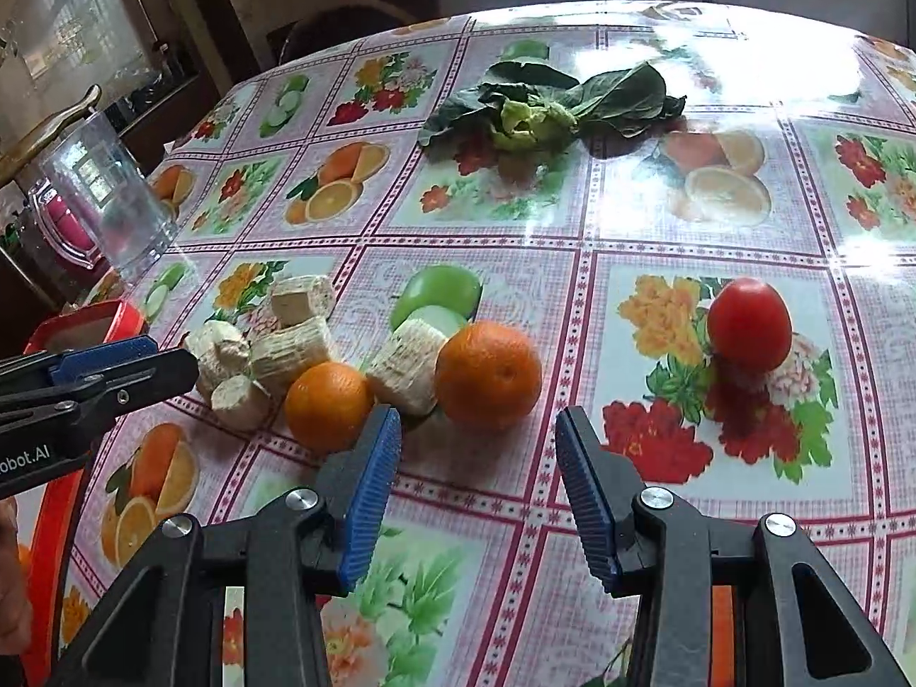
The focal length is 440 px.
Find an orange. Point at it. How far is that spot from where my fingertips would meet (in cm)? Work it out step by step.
Where the fingertips would meet: at (478, 423), depth ≈ 12.9 cm
Orange: at (489, 370), depth ≈ 13.3 cm
Forward = object depth - fingertip depth = 13.3 - 12.9 = 0.4 cm
Right of the fingertips ≈ 0.3 cm
Down from the fingertips ≈ -1.6 cm
Distance = √(forward² + right² + down²) = √(0.4² + 0.3² + (-1.6)²) = 1.7 cm
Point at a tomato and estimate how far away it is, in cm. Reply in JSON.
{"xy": [748, 319], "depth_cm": 12.5}
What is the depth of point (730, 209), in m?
0.188
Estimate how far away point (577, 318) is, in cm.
17.4
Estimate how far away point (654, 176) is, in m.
0.216
